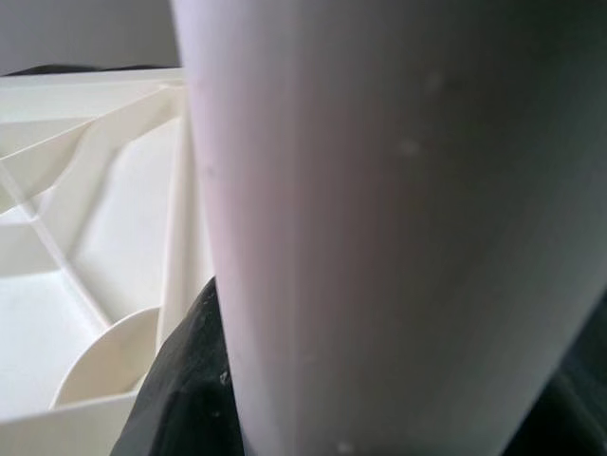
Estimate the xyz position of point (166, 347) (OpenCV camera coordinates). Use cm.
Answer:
(-2.4, 2.2, 6.8)

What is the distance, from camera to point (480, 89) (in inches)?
1.57

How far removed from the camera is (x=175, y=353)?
64 mm

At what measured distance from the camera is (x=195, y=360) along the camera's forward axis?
0.06 metres

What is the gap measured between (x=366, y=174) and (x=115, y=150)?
333mm

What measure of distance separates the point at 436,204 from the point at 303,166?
0.02 meters

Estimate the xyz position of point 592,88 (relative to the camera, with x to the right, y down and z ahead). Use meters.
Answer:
(0.032, -0.015, 0.041)

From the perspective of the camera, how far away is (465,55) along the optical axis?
39 mm

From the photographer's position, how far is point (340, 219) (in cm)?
4.7

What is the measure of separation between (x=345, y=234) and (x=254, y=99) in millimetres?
20

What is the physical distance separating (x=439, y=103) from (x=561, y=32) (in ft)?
0.04

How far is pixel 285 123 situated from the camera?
0.04 meters

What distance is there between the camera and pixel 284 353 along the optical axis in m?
0.06

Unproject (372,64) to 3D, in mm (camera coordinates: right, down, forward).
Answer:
(8, -17, 40)

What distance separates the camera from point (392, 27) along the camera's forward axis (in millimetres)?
38

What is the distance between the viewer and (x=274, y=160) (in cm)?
4.7
